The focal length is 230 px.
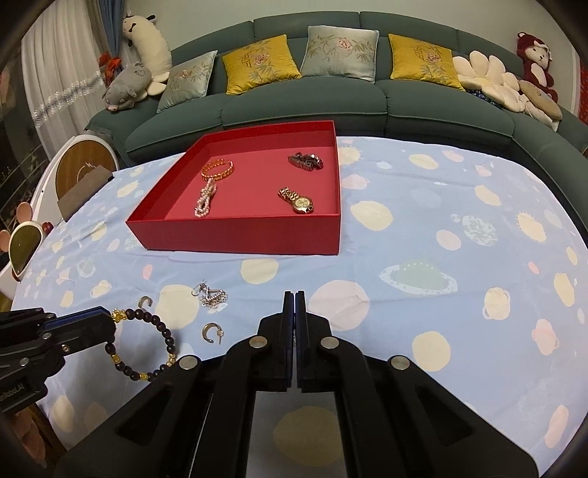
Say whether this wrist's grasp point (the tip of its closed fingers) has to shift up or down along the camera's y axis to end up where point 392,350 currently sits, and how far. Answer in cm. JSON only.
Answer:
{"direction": "down", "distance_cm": 4.5}

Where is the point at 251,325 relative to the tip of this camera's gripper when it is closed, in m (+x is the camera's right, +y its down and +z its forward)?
(-0.035, 0.033, 0.039)

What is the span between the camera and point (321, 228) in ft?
0.599

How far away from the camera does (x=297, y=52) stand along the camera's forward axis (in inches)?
39.68

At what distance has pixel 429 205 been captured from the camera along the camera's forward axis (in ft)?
0.771

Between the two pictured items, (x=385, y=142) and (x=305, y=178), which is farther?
(x=385, y=142)

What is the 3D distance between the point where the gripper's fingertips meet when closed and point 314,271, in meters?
0.069

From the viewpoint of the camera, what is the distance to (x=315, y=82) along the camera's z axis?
0.869 m

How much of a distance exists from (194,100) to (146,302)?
1283 mm

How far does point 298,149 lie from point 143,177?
35.3 centimetres

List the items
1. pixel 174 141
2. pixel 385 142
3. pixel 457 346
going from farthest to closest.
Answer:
pixel 174 141 > pixel 385 142 > pixel 457 346

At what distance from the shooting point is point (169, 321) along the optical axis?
0.579 feet

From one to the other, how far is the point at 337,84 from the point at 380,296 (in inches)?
39.04

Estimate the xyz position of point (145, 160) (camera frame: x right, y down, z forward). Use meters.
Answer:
(-0.870, -0.457, 1.061)

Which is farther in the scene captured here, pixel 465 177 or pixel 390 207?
pixel 465 177

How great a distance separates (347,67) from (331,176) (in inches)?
40.96

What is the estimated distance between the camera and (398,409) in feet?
0.149

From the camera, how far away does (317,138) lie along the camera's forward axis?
1.156 ft

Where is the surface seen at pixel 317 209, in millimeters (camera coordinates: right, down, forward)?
(26, -33, 254)

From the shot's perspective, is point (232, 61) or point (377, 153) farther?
point (232, 61)

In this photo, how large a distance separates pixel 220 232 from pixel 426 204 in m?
0.232

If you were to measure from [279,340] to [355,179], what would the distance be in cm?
24.8

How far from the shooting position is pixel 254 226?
19.0cm

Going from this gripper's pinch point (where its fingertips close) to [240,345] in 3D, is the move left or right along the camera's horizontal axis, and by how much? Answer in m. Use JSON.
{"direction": "left", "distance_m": 0.021}

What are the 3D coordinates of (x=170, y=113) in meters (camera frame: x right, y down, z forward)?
(-0.694, -0.698, 0.988)

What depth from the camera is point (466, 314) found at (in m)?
0.141

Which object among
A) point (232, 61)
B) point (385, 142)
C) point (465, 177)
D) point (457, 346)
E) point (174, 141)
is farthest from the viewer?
point (232, 61)
